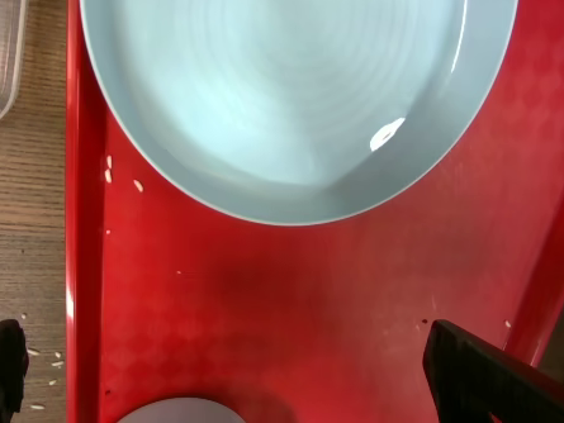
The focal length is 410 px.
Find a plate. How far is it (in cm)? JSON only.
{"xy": [298, 81], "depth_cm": 19.3}
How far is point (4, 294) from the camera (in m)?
0.200
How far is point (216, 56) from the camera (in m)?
0.181
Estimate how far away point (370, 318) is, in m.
0.250
